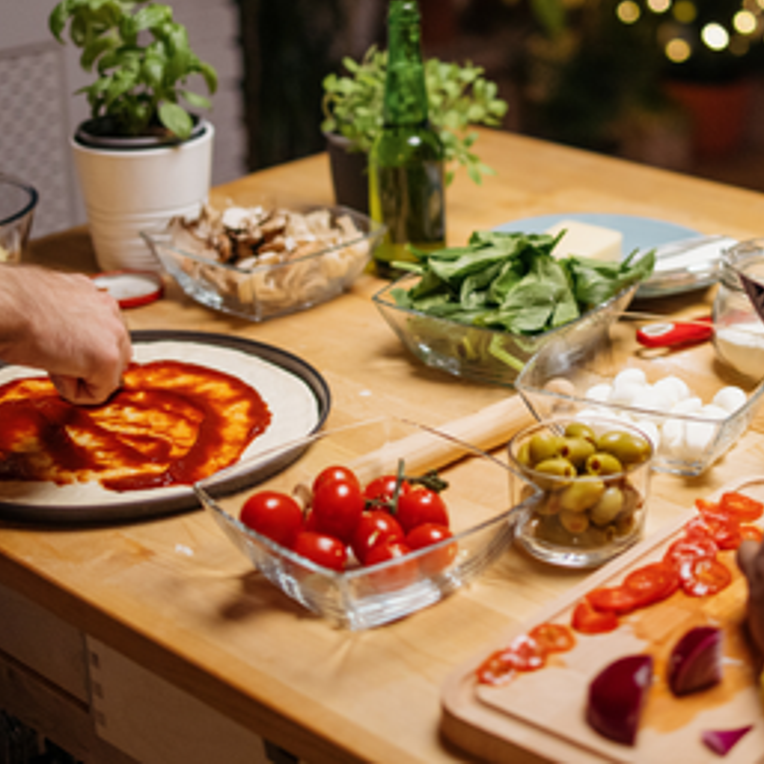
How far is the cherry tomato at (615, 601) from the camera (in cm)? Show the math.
Edge pixels: (589, 603), (637, 596)
Physical size: about 3.5 cm
Size in the image = sqrt((637 - 589)^2 + (603 - 596)^2) = 49 px
Focal length: about 1500 px
Distance from the camera = focal length * physical size / size in the image = 1500 * 3.5 / 49 = 107.1 cm
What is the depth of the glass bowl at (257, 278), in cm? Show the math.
Edge pixels: (150, 246), (381, 228)
Physical size: about 25.8 cm
Size in the image = sqrt((381 - 150)^2 + (246 - 228)^2) = 232 px
Distance from the camera = focal length * physical size / size in the image = 1500 * 25.8 / 232 = 166.8 cm
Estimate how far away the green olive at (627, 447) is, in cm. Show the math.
Edge pixels: (599, 435), (649, 457)
Physical size: about 4.3 cm
Size in the image = sqrt((649 - 599)^2 + (457 - 435)^2) = 55 px
Distance from the camera = focal length * physical size / size in the image = 1500 * 4.3 / 55 = 117.3 cm
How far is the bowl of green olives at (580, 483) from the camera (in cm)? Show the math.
Edge pixels: (580, 417), (580, 568)
Physical size: about 11.8 cm
Size in the image = 568 - 417 = 151 px
Distance from the camera = focal length * physical size / size in the image = 1500 * 11.8 / 151 = 117.2 cm
